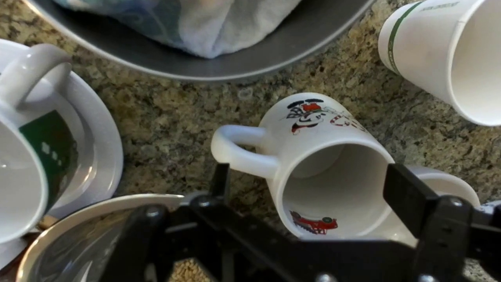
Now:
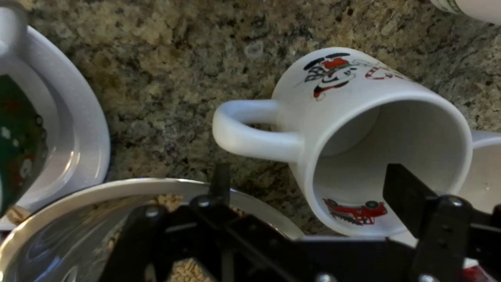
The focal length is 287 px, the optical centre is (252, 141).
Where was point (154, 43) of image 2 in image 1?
[166, 85]
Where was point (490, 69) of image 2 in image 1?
[433, 117]
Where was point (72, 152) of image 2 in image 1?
[90, 168]
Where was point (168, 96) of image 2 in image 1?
[174, 127]
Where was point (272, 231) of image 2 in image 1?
on the gripper
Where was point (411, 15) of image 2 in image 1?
[369, 74]
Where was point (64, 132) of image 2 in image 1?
[87, 152]
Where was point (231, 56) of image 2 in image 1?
[226, 98]
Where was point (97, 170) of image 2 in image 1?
[110, 184]
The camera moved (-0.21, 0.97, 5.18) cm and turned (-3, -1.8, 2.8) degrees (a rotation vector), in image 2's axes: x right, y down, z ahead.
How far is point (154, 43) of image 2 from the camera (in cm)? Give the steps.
Match in image 1: (166, 85)
Lens distortion: small
Without the rotation = (166, 85) rotated by (3, 1.8, -2.8) degrees = (172, 74)
Disparity in y = 74 - 43 = 31 px
Pixels from centre = 74 - 141 = -67 px
Depth = (focal length * move down - pixels from centre * move ahead) / disparity = (287 * 0.97 - (-67) * 5.18) / 31 = (278.39 - (-347.06)) / 31 = 625.45 / 31 = 20.2 cm
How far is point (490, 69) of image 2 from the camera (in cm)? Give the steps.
Match in image 1: (433, 117)
Lens distortion: small
Without the rotation = (433, 117) rotated by (3, 1.8, -2.8) degrees = (445, 92)
Disparity in x = 445 - 490 = -45 px
Pixels from centre = 445 - 252 = 193 px
Depth = (focal length * move right - pixels from centre * move ahead) / disparity = (287 * (-0.21) - 193 * 5.18) / (-45) = (-60.27 - 999.74) / (-45) = -1060.01 / (-45) = 23.6 cm
